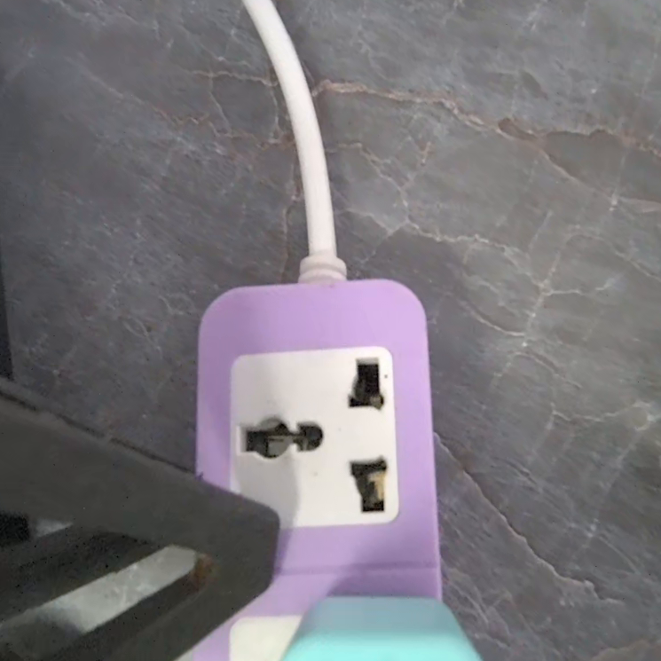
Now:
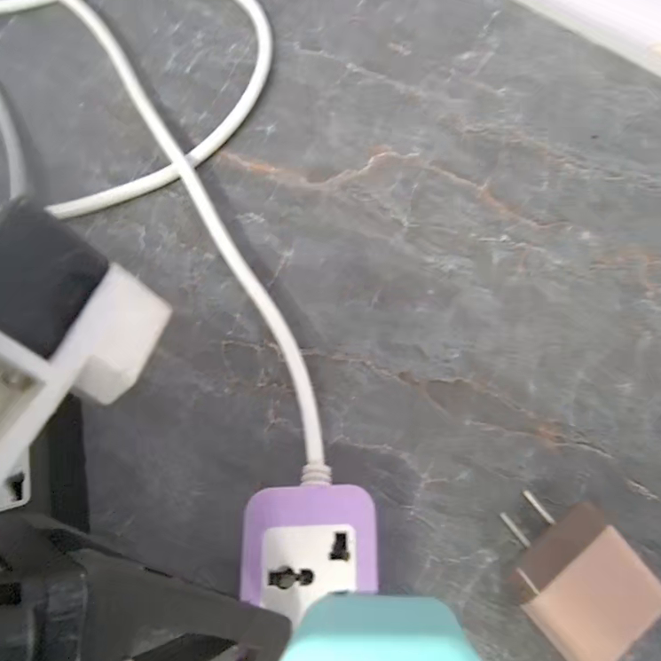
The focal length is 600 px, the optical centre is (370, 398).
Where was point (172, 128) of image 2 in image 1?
out of view
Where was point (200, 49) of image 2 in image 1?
out of view
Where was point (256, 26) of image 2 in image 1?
out of view
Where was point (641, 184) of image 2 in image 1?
out of view
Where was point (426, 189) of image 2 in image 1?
out of view
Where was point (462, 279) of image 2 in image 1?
out of view
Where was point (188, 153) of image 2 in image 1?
out of view
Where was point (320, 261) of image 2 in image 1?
out of view
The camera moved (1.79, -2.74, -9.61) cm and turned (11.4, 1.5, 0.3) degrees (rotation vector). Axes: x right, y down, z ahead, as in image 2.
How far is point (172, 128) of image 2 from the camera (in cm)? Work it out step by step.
Same point in image 1: out of view, so can't triangulate
Depth by eye ≈ 33.7 cm
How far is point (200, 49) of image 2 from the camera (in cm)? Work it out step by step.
Same point in image 1: out of view, so can't triangulate
Depth by eye ≈ 35.9 cm
